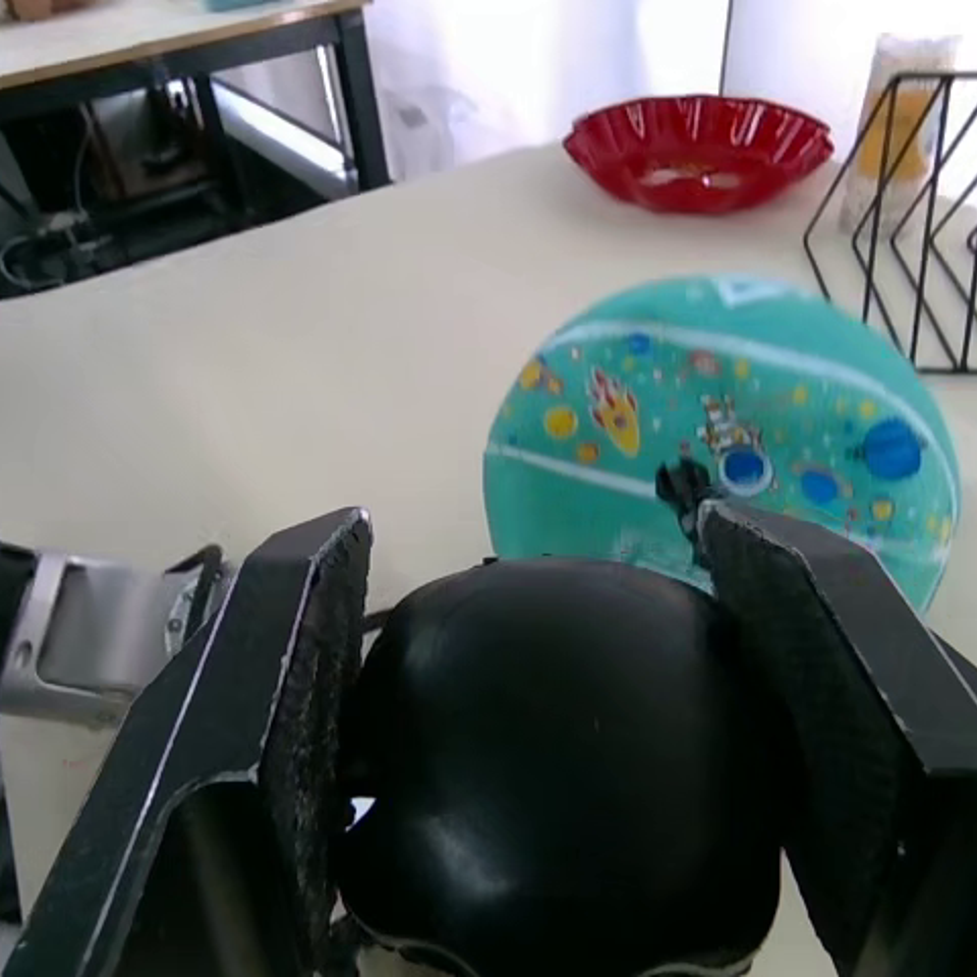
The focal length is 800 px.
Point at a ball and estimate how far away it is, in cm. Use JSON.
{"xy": [784, 397], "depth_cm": 25.4}
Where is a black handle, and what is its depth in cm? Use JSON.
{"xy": [560, 764], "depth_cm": 6.7}
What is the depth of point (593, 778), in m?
0.067
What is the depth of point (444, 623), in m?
0.078
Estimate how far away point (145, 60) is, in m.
1.258
